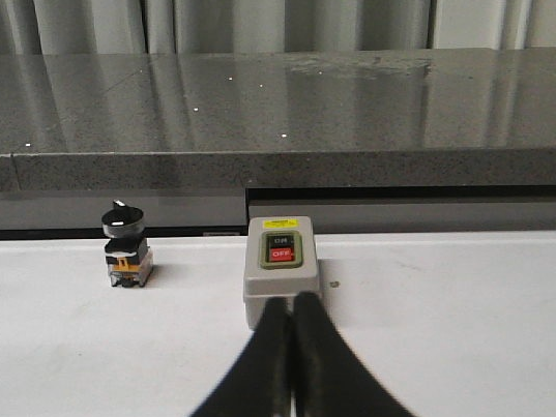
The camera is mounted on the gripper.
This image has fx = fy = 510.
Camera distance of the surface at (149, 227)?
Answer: roughly 0.550 m
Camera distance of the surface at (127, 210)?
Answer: roughly 0.442 m
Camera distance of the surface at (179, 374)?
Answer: roughly 0.363 m
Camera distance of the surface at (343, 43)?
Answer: roughly 1.076 m
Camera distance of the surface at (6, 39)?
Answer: roughly 1.081 m
